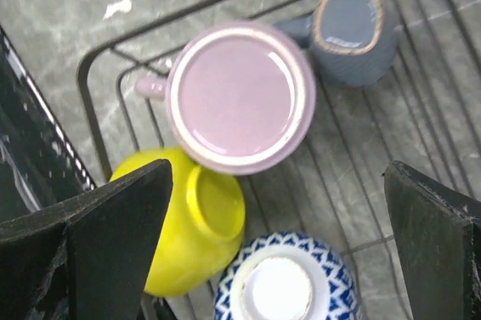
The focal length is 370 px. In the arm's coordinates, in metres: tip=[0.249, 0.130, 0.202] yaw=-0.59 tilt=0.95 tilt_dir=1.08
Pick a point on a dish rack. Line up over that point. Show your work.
Dish rack: at (405, 120)
Going straight down, the gripper lands at: (316, 158)
Error right in the picture ≈ 0.081 m
Error up in the picture ≈ 0.032 m
Picture right, in the arm's axes = (cos(yaw), sin(yaw)) = (cos(-0.59), sin(-0.59)) = (0.831, -0.556)
Picture up, in the arm's axes = (-sin(yaw), cos(yaw)) = (0.556, 0.831)
Move = error right × picture right + error up × picture up = 0.081 × (0.831, -0.556) + 0.032 × (0.556, 0.831) = (0.085, -0.018) m
Goal = tip + move = (0.249, 0.130) + (0.085, -0.018) = (0.334, 0.112) m
Distance to move = √(0.085² + (-0.018)²) = 0.087 m
Already lined up (within 0.02 m)? 0.087 ≥ 0.02, so no
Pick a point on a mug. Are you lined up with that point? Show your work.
Mug: at (203, 227)
Going straight down, the gripper lands at: (316, 158)
Error right in the picture ≈ -0.066 m
Error up in the picture ≈ -0.043 m
Picture right, in the arm's axes = (cos(yaw), sin(yaw)) = (cos(-0.59), sin(-0.59)) = (0.831, -0.556)
Picture up, in the arm's axes = (-sin(yaw), cos(yaw)) = (0.556, 0.831)
Move = error right × picture right + error up × picture up = -0.066 × (0.831, -0.556) + (-0.043) × (0.556, 0.831) = (-0.079, 0.001) m
Goal = tip + move = (0.249, 0.130) + (-0.079, 0.001) = (0.170, 0.131) m
Distance to move = √((-0.079)² + 0.001²) = 0.079 m
Lined up (within 0.02 m)? 0.079 ≥ 0.02, so no
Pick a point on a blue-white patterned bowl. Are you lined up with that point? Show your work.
Blue-white patterned bowl: at (285, 287)
Going straight down, the gripper lands at: (316, 158)
Error right in the picture ≈ -0.013 m
Error up in the picture ≈ -0.085 m
Picture right, in the arm's axes = (cos(yaw), sin(yaw)) = (cos(-0.59), sin(-0.59)) = (0.831, -0.556)
Picture up, in the arm's axes = (-sin(yaw), cos(yaw)) = (0.556, 0.831)
Move = error right × picture right + error up × picture up = -0.013 × (0.831, -0.556) + (-0.085) × (0.556, 0.831) = (-0.058, -0.063) m
Goal = tip + move = (0.249, 0.130) + (-0.058, -0.063) = (0.191, 0.067) m
Distance to move = √((-0.058)² + (-0.063)²) = 0.086 m
Lined up (within 0.02 m)? 0.086 ≥ 0.02, so no
